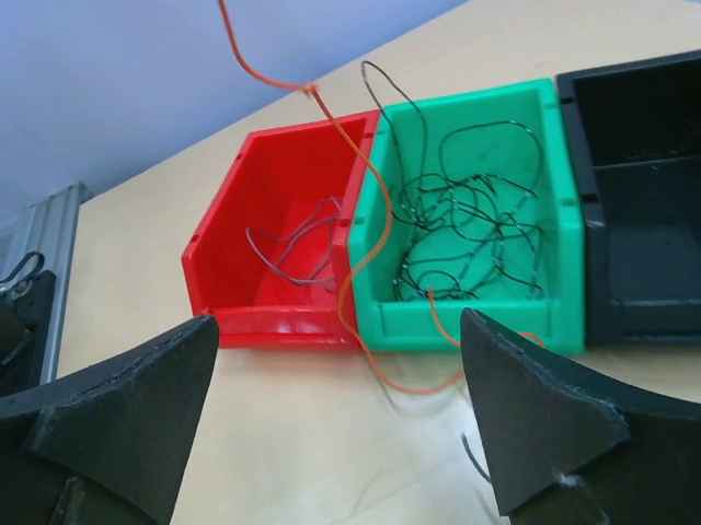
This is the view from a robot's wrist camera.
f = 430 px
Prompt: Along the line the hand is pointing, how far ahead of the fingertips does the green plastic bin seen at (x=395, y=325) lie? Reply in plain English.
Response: Projected onto the approach axis, the distance from the fingertips to the green plastic bin seen at (x=395, y=325) comes to 5.2cm.

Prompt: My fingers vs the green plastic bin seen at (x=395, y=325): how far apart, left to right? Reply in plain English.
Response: Measured left/right from the fingertips, the green plastic bin seen at (x=395, y=325) sits 3.0cm to the right.

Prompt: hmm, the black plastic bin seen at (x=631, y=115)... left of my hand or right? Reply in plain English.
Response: Relative to the gripper, the black plastic bin seen at (x=631, y=115) is on the right.

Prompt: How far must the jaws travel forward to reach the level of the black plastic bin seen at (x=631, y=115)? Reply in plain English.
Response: The along-axis distance from the fingertips to the black plastic bin seen at (x=631, y=115) works out to 18.2cm.

